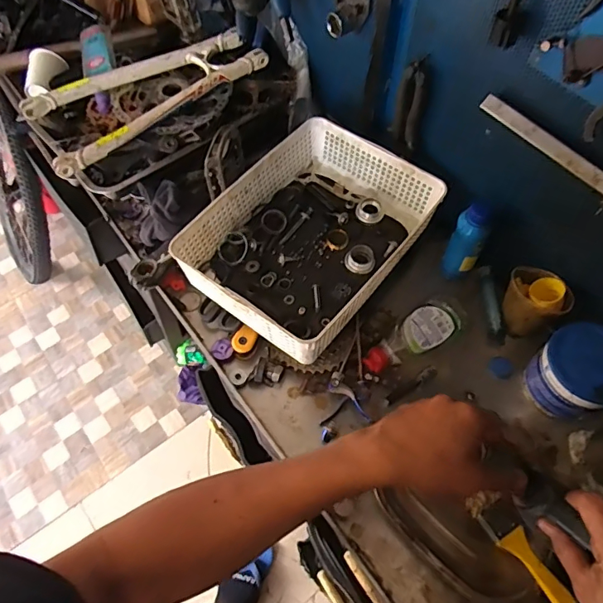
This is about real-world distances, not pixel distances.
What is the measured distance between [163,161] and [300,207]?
22.2 centimetres

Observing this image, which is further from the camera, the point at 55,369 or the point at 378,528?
the point at 55,369

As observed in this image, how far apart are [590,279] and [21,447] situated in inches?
61.48

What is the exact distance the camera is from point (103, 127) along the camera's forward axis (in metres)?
0.791

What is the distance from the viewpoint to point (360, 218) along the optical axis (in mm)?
719

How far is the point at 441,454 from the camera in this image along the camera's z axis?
382 mm

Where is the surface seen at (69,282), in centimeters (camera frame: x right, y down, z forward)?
(-86.1, -6.9, 172.6)

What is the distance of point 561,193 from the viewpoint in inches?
23.29

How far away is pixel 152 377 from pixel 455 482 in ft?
4.305

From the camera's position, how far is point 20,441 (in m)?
1.434

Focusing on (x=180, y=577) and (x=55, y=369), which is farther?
(x=55, y=369)

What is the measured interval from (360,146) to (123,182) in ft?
1.184

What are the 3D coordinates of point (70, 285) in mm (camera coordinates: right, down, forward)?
(-855, -60, 1721)

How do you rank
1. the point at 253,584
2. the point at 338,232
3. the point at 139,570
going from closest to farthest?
the point at 139,570 → the point at 338,232 → the point at 253,584

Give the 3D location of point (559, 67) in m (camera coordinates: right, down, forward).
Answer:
(0.249, -0.226, 0.449)

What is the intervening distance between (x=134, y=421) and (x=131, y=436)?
0.046 m

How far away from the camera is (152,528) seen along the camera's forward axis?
34.6 centimetres

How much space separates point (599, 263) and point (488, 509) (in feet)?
1.092

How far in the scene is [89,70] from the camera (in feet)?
2.548

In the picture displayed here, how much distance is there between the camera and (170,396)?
1.508 meters

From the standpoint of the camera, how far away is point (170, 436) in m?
1.455

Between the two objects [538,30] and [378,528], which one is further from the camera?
[378,528]

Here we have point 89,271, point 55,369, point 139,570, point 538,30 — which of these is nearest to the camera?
point 139,570
